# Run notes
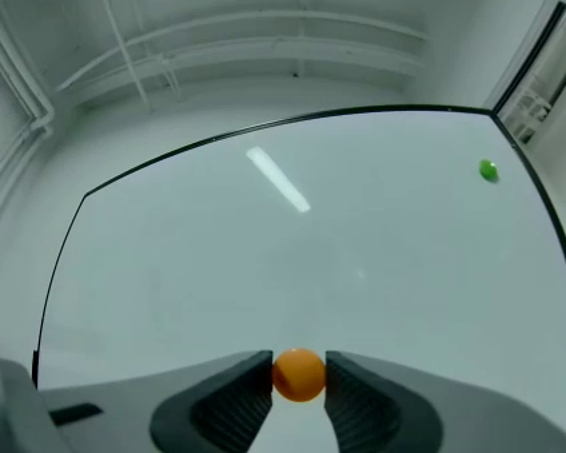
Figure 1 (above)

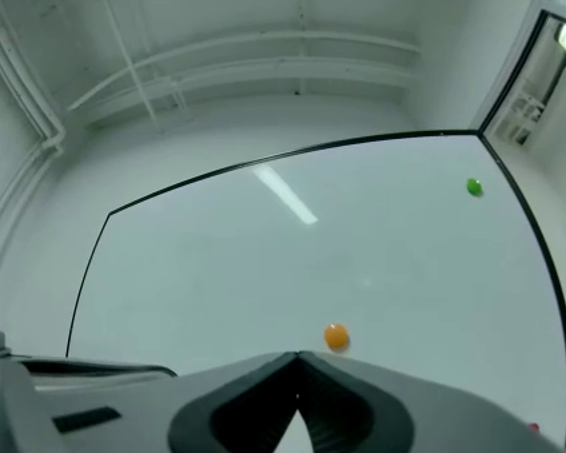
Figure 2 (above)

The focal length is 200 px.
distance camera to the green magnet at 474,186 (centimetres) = 25.7
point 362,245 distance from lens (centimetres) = 28.4
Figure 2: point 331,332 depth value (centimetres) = 23.4
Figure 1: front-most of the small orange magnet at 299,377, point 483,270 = small orange magnet at 299,377
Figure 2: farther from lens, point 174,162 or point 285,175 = point 174,162
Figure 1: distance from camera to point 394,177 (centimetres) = 24.1
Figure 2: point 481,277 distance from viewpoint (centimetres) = 19.6
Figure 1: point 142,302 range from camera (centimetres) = 26.8
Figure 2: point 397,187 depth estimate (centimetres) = 31.4
